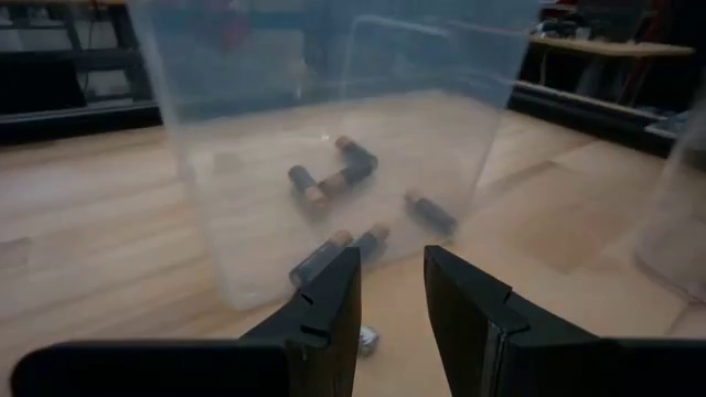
How much up or down, in gripper terms, separates the jaws' aim from the silvery-grey battery at column 368, row 338? (in centimeters) down: 5.2cm
How far forward, along the gripper's axis, is the silvery-grey battery at column 368, row 338 from the tips of the jaws? (in centimeters) about 2.8cm
Give me the side offset to the silvery-grey battery at column 368, row 338, measured from the fingertips. (in centimeters) left: 0.4cm
